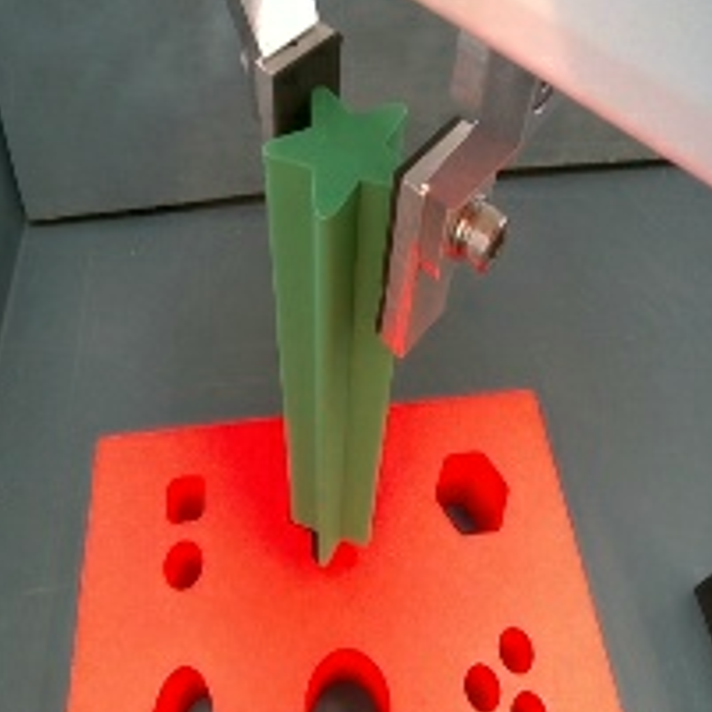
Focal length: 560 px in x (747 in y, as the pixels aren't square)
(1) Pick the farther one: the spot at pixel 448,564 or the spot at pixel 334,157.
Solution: spot at pixel 448,564
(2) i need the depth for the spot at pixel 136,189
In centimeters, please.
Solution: 40.7
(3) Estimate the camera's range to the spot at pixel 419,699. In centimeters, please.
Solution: 23.1
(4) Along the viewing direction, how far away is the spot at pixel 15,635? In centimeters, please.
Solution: 27.8
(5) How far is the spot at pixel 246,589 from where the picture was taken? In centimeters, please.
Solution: 24.7
